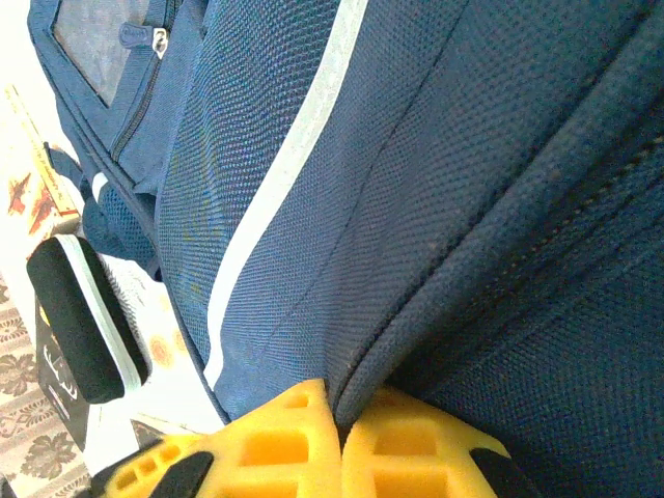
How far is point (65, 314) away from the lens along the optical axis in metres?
0.380

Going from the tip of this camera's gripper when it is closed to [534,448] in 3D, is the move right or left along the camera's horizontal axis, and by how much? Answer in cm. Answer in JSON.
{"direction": "right", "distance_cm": 3.2}

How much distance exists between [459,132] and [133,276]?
0.387m

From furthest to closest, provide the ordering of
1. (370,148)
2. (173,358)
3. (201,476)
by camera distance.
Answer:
(173,358), (370,148), (201,476)

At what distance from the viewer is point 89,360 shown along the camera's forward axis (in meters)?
0.376

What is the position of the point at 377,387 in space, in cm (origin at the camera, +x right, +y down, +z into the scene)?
(0.7, 2.3, 6.6)

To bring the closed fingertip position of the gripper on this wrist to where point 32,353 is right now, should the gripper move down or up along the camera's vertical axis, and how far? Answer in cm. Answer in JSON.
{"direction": "down", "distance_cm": 13.8}

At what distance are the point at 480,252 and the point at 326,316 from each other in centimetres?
4.6

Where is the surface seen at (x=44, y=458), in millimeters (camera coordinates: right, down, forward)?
(-451, 324, 620)

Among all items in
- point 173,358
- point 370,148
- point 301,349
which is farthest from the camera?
point 173,358

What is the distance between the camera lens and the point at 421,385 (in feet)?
0.240

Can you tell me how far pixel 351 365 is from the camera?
0.223 ft

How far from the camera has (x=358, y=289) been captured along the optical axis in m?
0.074

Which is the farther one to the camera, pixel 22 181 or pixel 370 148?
pixel 22 181

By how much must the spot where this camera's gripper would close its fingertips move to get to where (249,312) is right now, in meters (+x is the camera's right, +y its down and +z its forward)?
(-0.027, -0.016, 0.029)

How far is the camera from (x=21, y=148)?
43.4 cm

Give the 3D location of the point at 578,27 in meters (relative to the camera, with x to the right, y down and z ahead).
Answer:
(0.025, -0.022, 0.041)

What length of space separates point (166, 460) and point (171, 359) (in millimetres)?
162

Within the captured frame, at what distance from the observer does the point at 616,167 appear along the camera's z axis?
1.74 inches

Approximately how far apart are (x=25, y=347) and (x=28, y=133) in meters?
0.408

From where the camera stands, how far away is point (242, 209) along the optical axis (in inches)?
4.57

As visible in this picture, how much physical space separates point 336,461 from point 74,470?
0.782m

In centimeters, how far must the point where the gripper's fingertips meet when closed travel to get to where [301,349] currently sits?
1.6

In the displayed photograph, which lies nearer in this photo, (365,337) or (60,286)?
(365,337)

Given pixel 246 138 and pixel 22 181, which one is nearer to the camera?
pixel 246 138

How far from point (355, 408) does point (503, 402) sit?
0.084ft

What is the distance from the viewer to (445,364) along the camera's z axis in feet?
0.224
